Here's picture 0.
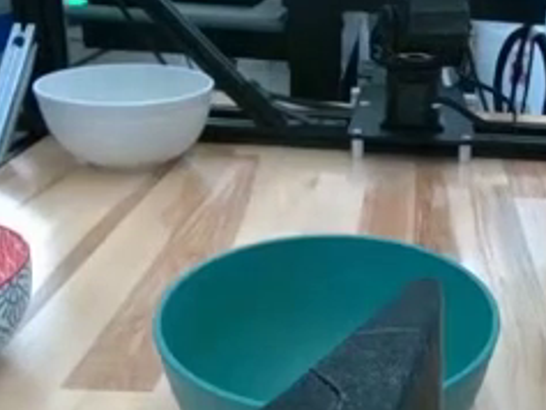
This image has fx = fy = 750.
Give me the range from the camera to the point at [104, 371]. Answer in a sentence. The distance from the camera to the point at [104, 371] comes out to 42.5cm.
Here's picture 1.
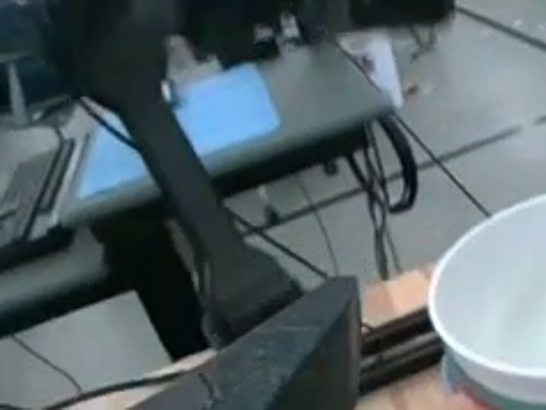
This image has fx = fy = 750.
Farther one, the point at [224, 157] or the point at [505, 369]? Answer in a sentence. Seen from the camera, of the point at [224, 157] and the point at [505, 369] the further one is the point at [224, 157].
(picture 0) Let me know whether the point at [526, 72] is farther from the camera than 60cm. yes
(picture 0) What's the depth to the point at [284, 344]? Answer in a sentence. The image puts the point at [284, 344] at a depth of 38.0cm.
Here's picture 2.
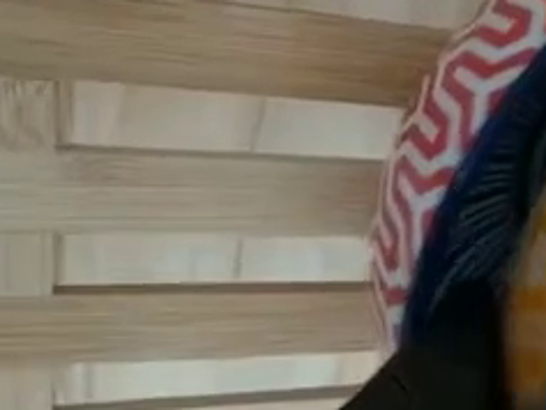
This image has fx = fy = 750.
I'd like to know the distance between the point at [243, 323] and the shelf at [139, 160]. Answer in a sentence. The segment joining the point at [243, 323] and the shelf at [139, 160] has a length of 4.0cm.
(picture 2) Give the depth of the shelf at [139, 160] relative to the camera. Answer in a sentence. The z-distance from the camera to the shelf at [139, 160] is 13.5cm.
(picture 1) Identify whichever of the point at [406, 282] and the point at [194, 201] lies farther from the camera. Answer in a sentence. As for the point at [406, 282] and the point at [194, 201], the farther away is the point at [406, 282].
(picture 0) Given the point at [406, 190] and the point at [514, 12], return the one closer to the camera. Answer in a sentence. Of the point at [406, 190] and the point at [514, 12], the lower depth value goes to the point at [406, 190].
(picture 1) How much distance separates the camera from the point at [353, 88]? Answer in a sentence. The distance from the camera to the point at [353, 88] comes out to 113.3cm.
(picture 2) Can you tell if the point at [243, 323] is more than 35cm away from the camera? no
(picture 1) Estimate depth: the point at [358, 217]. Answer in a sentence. The distance from the camera to the point at [358, 217] is 262.3cm.
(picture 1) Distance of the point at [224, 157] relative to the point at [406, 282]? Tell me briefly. Straight-line distance, the point at [406, 282] to the point at [224, 157]: 30.2cm.
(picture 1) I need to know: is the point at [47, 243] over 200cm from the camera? no
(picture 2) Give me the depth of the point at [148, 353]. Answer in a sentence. From where the picture was taken, the point at [148, 353] is about 15.3cm away.
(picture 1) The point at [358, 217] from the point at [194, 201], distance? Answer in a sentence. A string stretched from the point at [358, 217] to the point at [194, 201] would measure 196.3cm.
